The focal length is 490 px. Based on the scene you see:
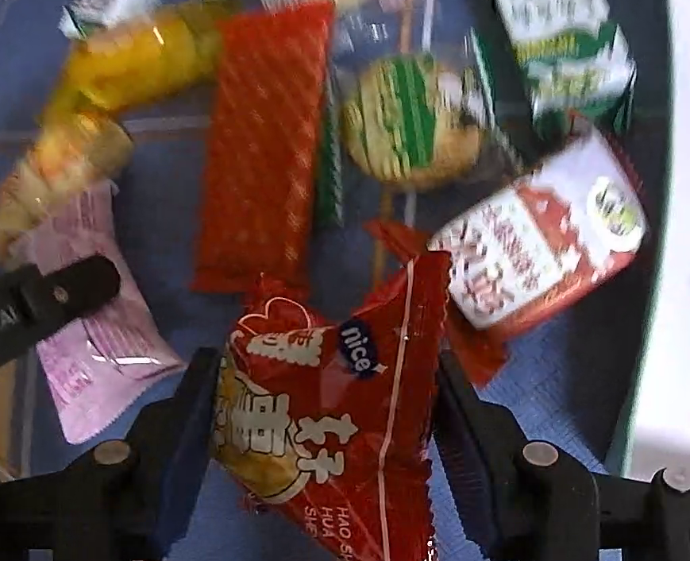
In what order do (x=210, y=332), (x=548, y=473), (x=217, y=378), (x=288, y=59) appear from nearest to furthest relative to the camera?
(x=548, y=473)
(x=217, y=378)
(x=288, y=59)
(x=210, y=332)

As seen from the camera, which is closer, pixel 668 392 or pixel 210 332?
pixel 668 392

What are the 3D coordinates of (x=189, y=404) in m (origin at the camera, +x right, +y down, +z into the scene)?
(-0.030, 0.025, 0.091)

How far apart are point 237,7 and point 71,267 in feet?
0.521

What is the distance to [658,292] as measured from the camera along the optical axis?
0.374 ft

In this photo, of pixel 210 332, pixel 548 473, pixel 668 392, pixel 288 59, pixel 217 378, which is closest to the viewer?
pixel 548 473

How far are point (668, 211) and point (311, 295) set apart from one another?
0.127m

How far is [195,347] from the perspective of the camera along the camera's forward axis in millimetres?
197

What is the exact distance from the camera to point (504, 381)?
0.154m

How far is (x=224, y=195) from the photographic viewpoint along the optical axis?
186 millimetres

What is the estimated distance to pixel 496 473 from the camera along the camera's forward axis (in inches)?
2.96

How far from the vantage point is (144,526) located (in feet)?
0.211

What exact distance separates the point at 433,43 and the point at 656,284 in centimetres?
13.2

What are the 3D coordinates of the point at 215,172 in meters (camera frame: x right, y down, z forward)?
(-0.052, -0.043, 0.188)

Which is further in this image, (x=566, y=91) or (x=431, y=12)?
(x=431, y=12)

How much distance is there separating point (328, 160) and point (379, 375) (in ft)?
0.343

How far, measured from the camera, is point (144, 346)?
0.514 ft

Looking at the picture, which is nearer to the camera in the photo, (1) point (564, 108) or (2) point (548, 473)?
(2) point (548, 473)

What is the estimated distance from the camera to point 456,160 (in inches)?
6.15

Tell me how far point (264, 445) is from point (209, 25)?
0.669 ft

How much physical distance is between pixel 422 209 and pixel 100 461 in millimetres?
136

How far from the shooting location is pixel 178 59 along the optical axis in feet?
0.675

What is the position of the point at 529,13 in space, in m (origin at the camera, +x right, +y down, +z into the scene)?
(0.068, -0.094, 0.148)
